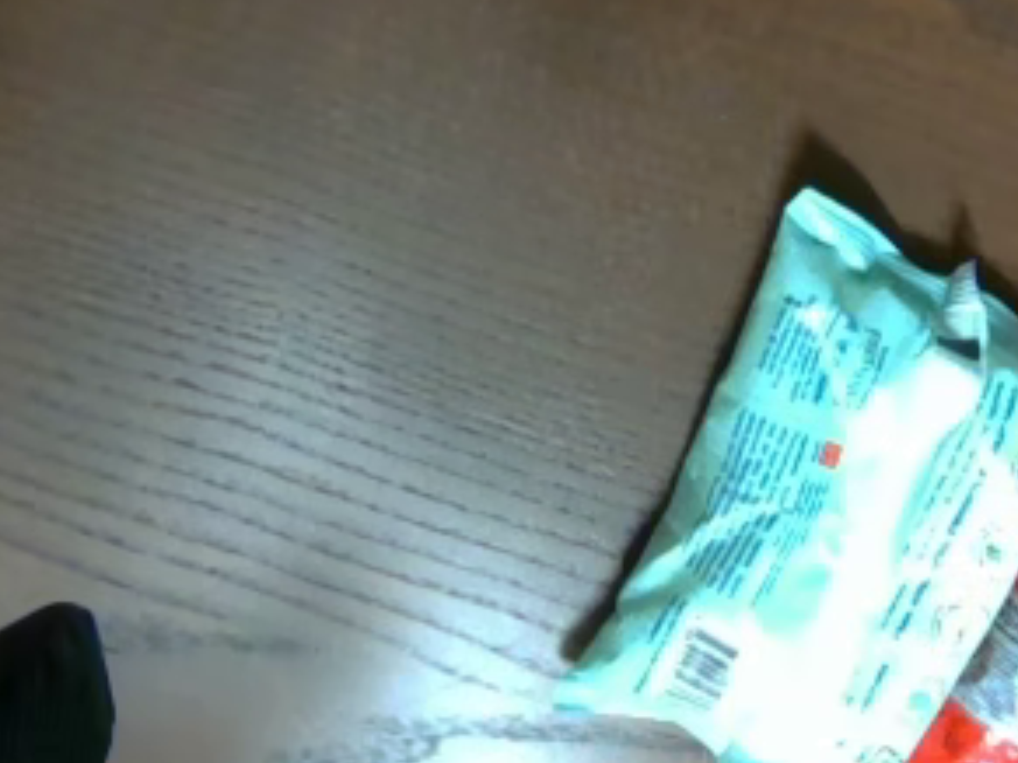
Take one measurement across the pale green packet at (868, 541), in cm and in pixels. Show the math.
True size ≈ 7.2 cm
Edge pixels: (688, 455), (997, 603)
Apparent size = √((997 - 688)² + (603 - 455)²) = 343 px
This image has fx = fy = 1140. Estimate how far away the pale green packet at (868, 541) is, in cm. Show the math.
Depth = focal length · true size / apparent size = 1140 · 7.2 / 343 = 23.9 cm
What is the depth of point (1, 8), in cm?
23.9
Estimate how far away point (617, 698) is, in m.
0.263
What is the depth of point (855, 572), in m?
0.242
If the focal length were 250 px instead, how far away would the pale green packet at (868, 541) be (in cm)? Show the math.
Depth = focal length · true size / apparent size = 250 · 7.2 / 343 = 5.2 cm
